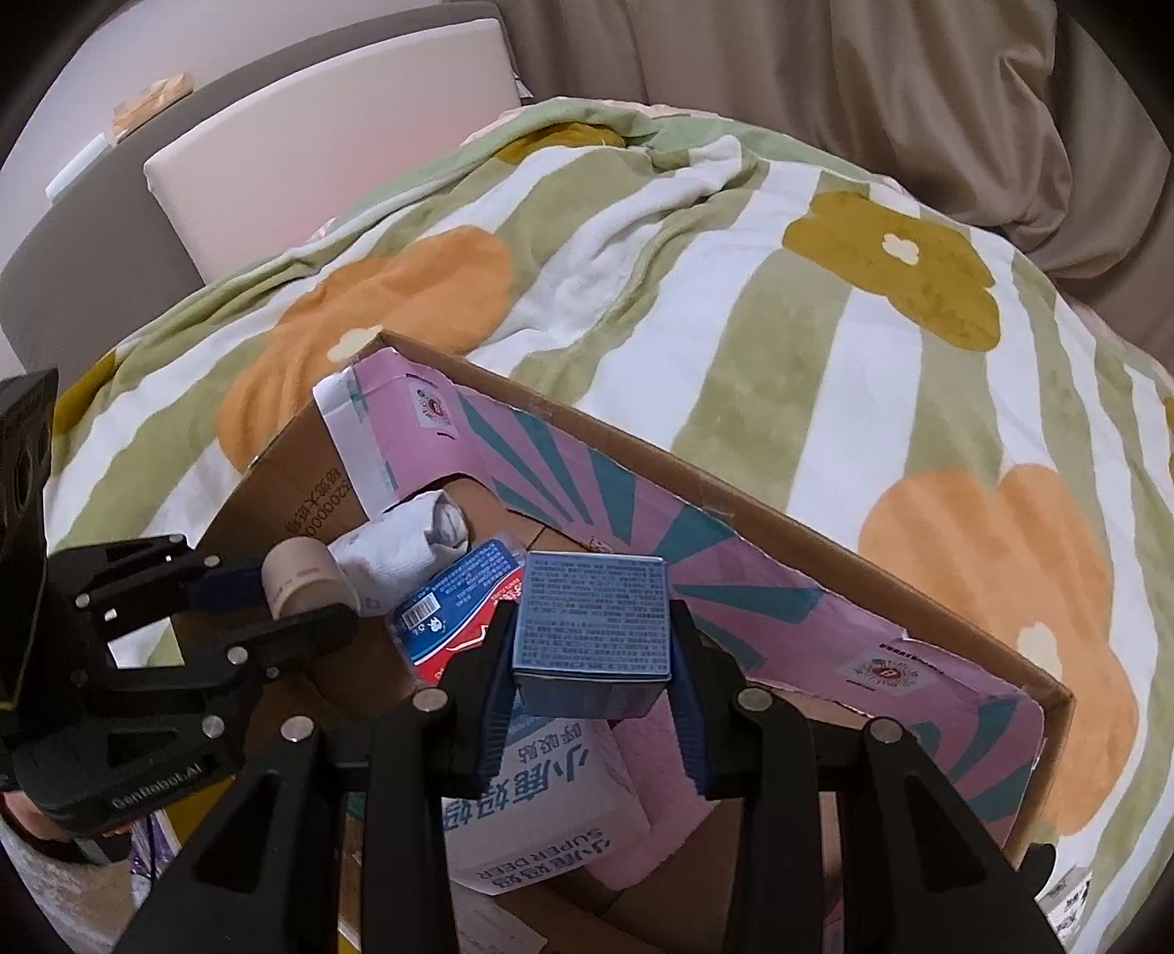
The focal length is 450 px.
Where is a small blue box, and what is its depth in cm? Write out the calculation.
Location: (591, 617)
Edges: (513, 633), (670, 639)
Size in pixels = sqrt((670 - 513)**2 + (639 - 633)**2) = 157 px
True size ~ 3.7 cm
Distance from the camera = focal length * true size / size in pixels = 450 * 3.7 / 157 = 10.6 cm
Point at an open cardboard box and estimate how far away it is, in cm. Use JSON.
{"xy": [803, 536], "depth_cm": 10.8}
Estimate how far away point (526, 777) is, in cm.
12.5
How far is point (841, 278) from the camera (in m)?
0.316
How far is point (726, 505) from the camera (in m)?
0.122
